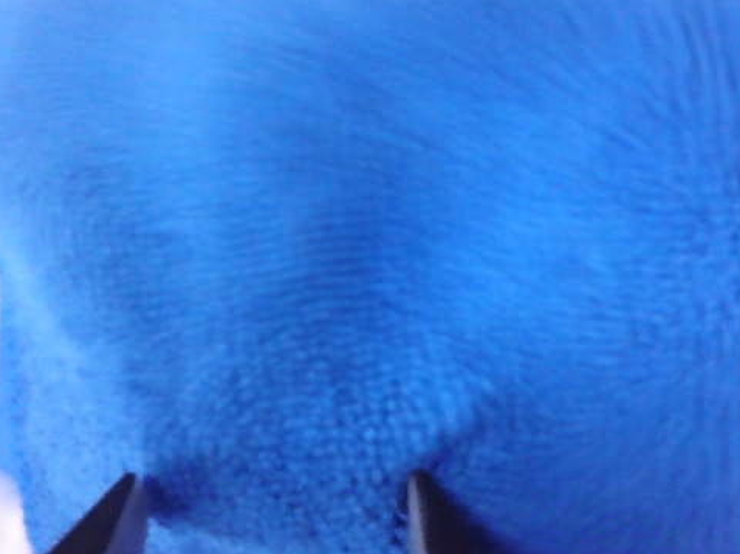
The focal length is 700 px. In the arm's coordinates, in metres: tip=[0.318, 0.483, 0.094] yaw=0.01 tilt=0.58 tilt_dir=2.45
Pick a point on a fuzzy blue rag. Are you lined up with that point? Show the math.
Fuzzy blue rag: at (344, 217)
Going straight down, the gripper lands at: (324, 435)
Error right in the picture: about -0.001 m
Error up in the picture: about 0.032 m
Picture right, in the arm's axes = (cos(yaw), sin(yaw)) = (cos(0.01), sin(0.01)) = (1.000, 0.010)
Picture up, in the arm's axes = (-sin(yaw), cos(yaw)) = (-0.010, 1.000)
Move = error right * picture right + error up * picture up = -0.001 * (1.000, 0.010) + 0.032 * (-0.010, 1.000) = (-0.001, 0.032) m
Target = tip + move = (0.318, 0.483) + (-0.001, 0.032) = (0.317, 0.515) m
Length of the move = sqrt((-0.001)^2 + 0.032^2) = 0.032 m
Lined up (within 0.02 m)? 0.032 >= 0.02, so no
